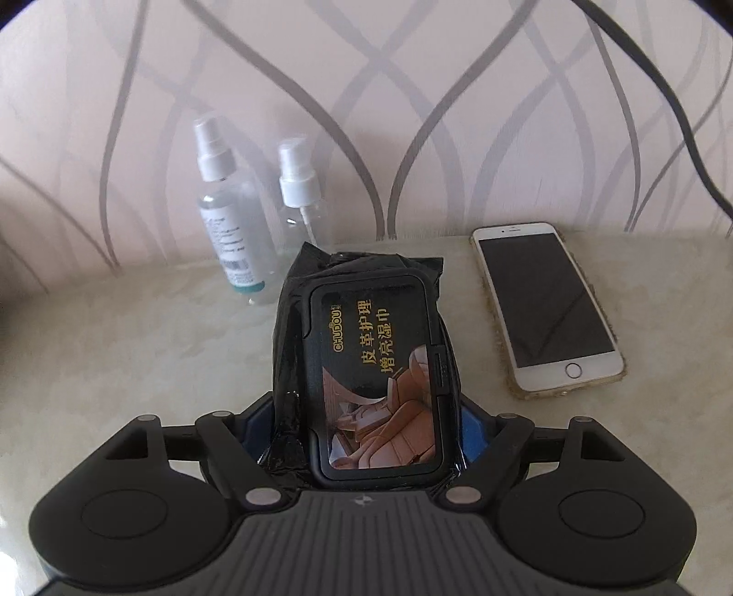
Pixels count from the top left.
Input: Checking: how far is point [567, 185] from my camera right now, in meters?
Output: Its depth is about 0.239 m.
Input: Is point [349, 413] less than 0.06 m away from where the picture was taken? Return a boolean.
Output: false
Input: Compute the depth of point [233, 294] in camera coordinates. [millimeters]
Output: Its depth is about 220 mm.
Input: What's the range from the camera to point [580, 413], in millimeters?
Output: Depth: 150 mm.
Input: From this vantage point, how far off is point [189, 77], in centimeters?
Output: Somewhere near 15.8 cm.
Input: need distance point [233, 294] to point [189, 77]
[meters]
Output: Looks like 0.155 m.
